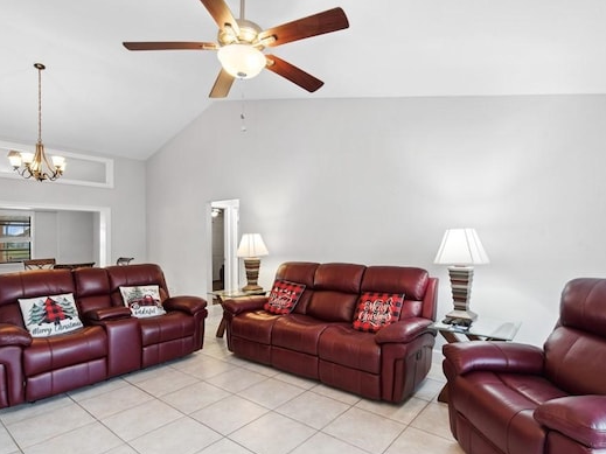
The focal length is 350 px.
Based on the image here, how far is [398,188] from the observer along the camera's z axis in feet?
12.8

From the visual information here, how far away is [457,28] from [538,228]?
6.34 feet

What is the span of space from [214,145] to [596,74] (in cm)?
468

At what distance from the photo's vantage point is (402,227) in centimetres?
388

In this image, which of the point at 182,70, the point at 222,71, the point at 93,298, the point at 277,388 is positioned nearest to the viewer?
the point at 222,71

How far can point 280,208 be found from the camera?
15.7 feet

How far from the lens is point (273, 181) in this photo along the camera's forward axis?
4833 mm

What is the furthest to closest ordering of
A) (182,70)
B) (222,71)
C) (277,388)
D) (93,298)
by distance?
(182,70)
(93,298)
(277,388)
(222,71)

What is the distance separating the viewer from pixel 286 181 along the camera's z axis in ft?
15.5

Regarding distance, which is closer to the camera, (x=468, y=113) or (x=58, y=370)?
(x=58, y=370)

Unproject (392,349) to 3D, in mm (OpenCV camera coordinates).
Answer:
(690, 945, 2679)

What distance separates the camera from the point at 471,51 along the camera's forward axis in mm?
2889

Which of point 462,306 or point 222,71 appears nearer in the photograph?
point 222,71

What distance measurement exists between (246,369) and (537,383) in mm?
2469

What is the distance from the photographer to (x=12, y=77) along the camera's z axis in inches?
165

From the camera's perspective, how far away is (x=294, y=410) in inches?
106

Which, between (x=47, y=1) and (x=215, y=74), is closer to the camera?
(x=47, y=1)

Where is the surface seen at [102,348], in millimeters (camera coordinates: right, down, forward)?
(-1799, 1087, 3060)

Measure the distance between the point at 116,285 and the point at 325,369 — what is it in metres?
2.45

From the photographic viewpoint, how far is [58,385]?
110 inches

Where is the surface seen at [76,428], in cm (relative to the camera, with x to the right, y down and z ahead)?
(-160, 142, 240)

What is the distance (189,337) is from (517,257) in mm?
3417

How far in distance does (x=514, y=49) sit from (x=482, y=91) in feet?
2.23
